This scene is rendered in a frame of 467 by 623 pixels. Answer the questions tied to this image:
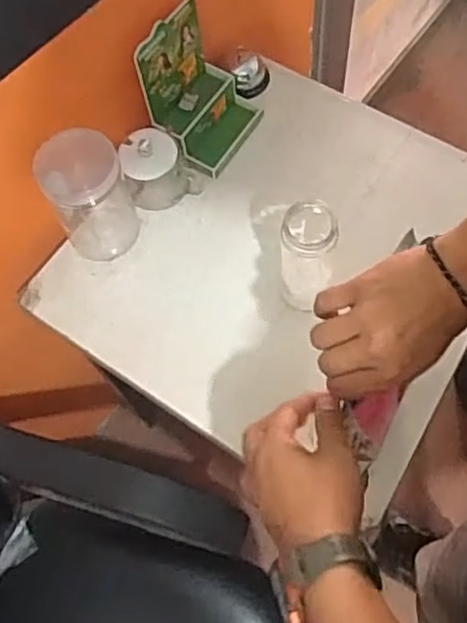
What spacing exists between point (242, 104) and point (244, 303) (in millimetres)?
290

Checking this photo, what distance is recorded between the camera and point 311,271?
77.5 centimetres

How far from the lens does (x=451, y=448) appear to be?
4.690ft

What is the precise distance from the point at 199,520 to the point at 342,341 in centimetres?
42.5

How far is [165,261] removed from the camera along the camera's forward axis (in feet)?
2.81

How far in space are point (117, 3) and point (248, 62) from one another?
0.23 metres

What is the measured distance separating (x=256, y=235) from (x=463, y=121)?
1114 millimetres

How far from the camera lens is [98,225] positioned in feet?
2.84

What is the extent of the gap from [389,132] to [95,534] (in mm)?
704

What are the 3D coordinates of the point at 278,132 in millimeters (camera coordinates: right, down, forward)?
(64, -253, 900)

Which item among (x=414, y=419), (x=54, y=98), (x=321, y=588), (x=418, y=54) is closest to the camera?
(x=321, y=588)

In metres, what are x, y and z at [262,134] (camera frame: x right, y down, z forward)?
(0.041, -0.250, 0.898)

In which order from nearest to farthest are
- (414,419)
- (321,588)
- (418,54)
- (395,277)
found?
(321,588)
(395,277)
(414,419)
(418,54)

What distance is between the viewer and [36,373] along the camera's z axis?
110.6cm

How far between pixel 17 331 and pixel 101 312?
0.26m

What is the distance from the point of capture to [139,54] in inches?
29.63

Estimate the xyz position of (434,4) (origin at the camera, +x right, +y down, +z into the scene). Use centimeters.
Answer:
(56.2, -85.7, 170.4)

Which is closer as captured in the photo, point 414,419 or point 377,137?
point 414,419

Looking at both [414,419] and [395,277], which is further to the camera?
[414,419]

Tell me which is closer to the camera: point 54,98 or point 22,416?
point 54,98

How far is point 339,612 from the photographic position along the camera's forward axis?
0.44m

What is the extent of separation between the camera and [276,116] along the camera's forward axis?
907 mm

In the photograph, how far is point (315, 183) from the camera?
877 millimetres
